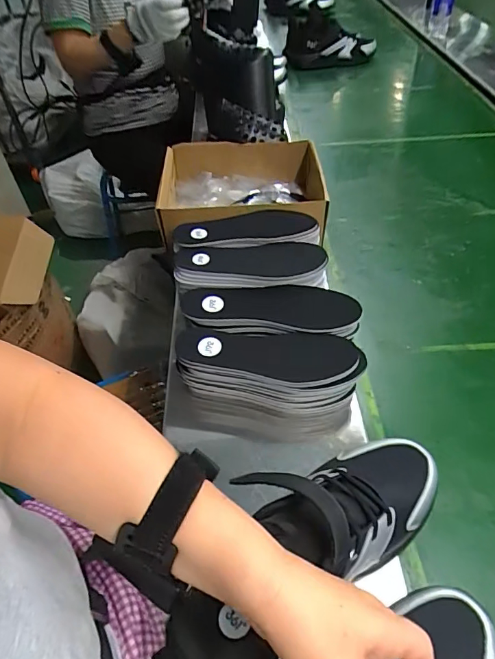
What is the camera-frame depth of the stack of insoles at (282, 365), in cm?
53.7
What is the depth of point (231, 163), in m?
0.70
